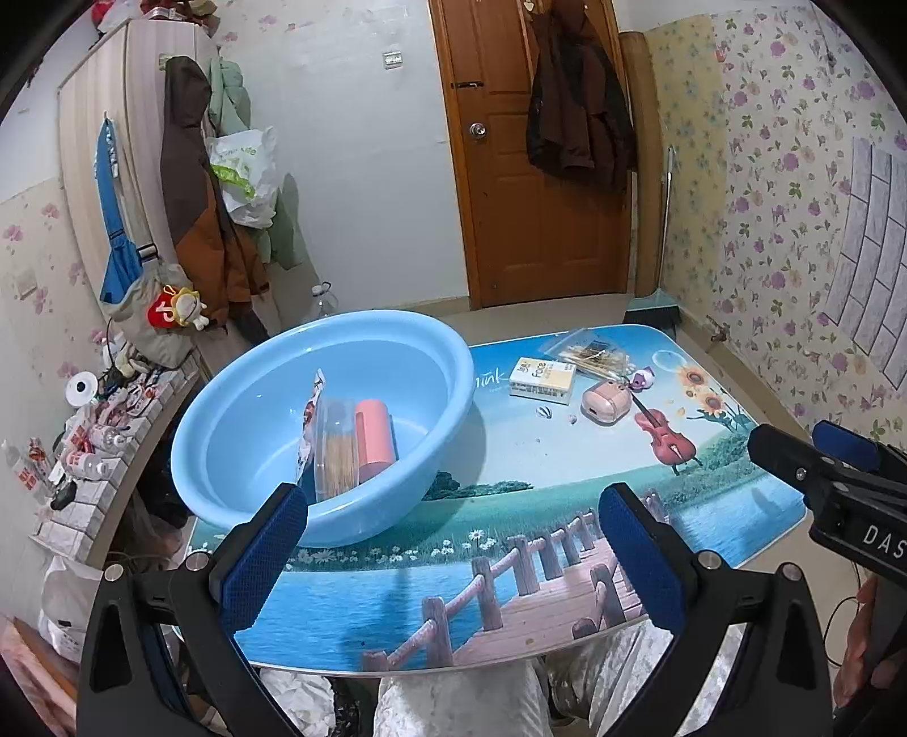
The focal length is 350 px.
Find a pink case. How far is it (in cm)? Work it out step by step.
Location: (373, 420)
Endpoints: (357, 441), (392, 439)
Size in pixels = √((392 − 357)² + (441 − 439)²) = 35 px
Real size ≈ 3.0 cm
Distance = focal length × real size ÷ size in pixels = 350 × 3.0 ÷ 35 = 30.0 cm
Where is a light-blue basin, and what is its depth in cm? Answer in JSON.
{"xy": [237, 436], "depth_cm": 28.8}
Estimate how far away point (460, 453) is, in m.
0.31
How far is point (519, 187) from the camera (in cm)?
140.0
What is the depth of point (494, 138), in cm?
125.4
